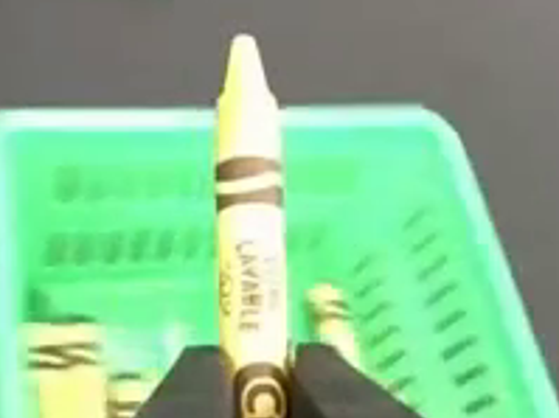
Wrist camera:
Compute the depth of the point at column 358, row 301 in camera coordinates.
24.7 cm
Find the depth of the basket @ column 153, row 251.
22.1 cm
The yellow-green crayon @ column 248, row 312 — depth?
10.3 cm
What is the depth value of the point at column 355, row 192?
22.7 cm
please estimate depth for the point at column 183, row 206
21.4 cm
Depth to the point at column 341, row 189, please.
22.5 cm
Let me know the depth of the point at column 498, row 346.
20.4 cm
